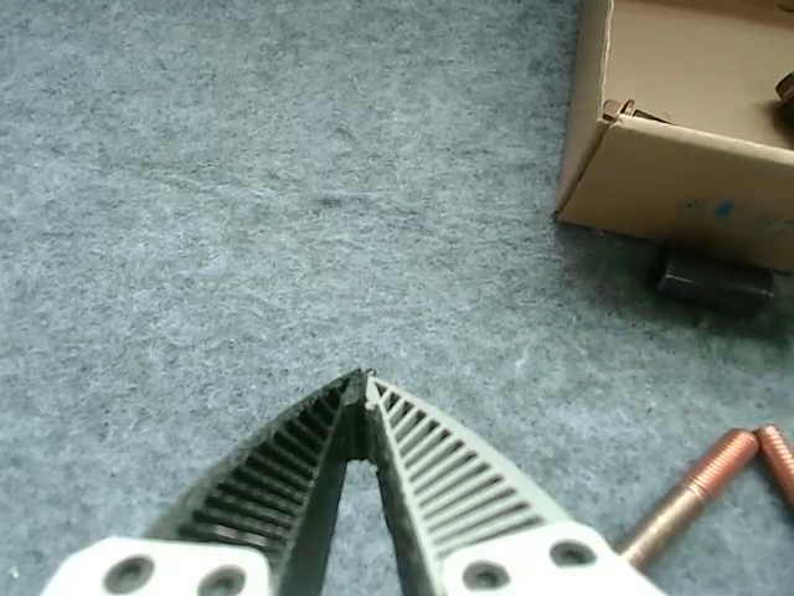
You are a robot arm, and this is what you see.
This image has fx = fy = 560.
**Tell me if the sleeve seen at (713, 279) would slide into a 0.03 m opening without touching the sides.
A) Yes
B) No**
A

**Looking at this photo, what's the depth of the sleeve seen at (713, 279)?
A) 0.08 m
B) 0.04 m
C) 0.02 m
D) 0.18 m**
D

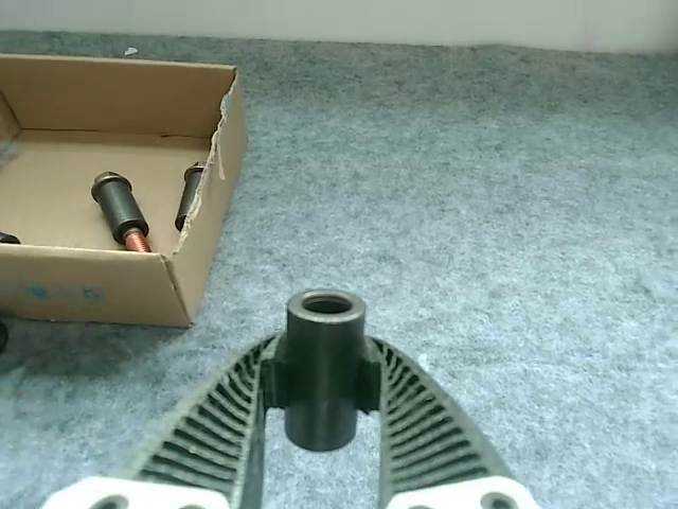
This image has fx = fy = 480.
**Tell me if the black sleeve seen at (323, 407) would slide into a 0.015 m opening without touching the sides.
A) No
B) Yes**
A

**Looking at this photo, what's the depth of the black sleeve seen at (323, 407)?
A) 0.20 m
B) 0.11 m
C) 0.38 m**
B

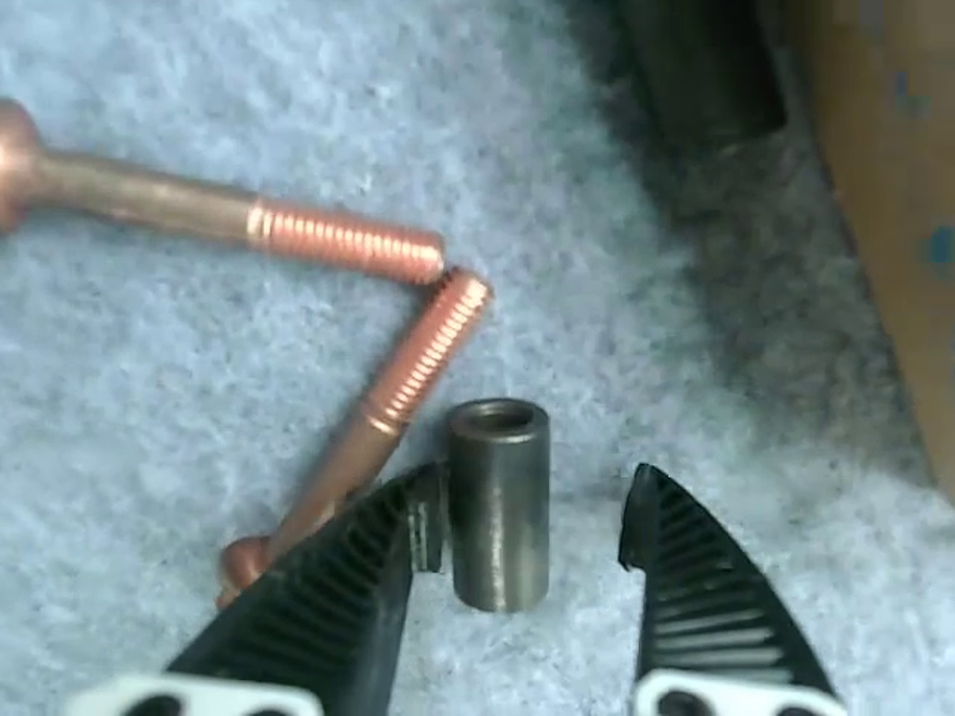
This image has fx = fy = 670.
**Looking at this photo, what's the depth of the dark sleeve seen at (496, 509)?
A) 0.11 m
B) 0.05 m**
A

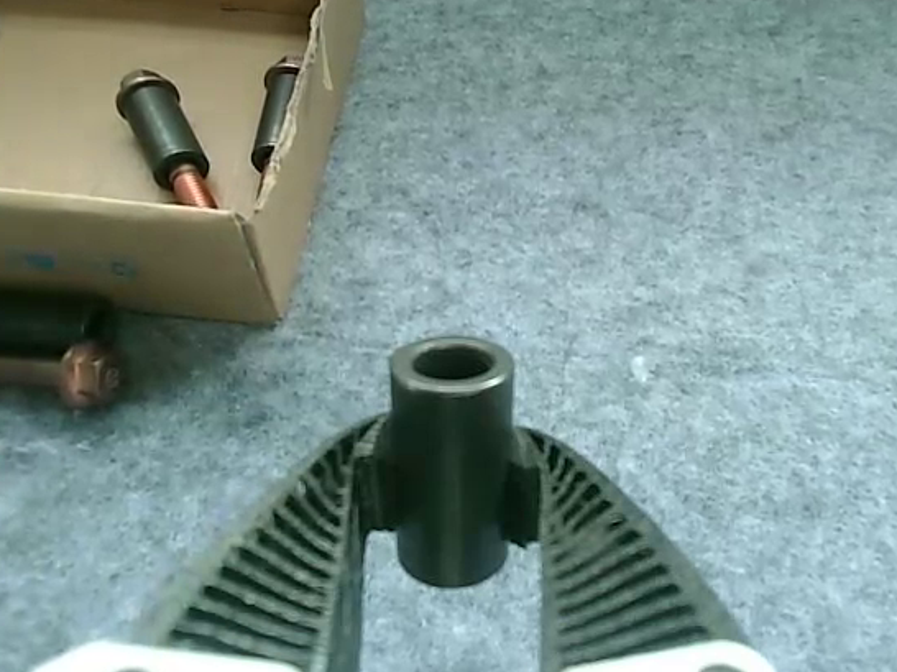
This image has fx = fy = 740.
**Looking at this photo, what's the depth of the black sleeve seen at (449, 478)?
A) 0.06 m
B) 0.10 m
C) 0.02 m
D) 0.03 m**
B

